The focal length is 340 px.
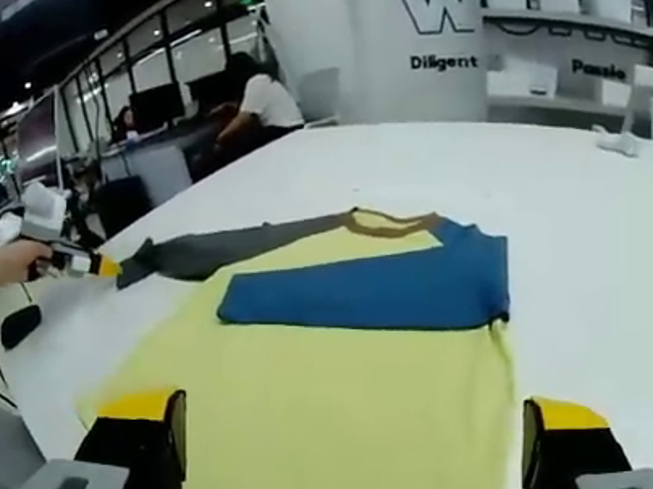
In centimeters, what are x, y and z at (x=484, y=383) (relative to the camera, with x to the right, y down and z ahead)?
(11.7, 10.6, 22.3)

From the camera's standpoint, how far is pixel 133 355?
0.317 m

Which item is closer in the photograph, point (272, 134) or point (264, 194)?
point (264, 194)

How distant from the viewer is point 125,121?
241.0cm

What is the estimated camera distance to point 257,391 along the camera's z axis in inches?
10.23

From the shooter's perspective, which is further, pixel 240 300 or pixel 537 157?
pixel 537 157

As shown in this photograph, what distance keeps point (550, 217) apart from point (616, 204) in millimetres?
150

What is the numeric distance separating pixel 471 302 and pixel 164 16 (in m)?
4.831

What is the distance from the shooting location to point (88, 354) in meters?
0.326

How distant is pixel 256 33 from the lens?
7.544ft

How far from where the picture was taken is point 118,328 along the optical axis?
1.191ft

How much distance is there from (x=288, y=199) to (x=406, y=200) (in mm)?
217

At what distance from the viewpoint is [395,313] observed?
1.010 feet

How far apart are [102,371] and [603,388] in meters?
0.474

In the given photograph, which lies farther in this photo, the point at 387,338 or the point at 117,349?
the point at 117,349

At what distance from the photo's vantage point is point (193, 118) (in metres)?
2.794

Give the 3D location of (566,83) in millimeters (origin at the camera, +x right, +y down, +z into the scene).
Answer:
(1768, -1218, 1873)
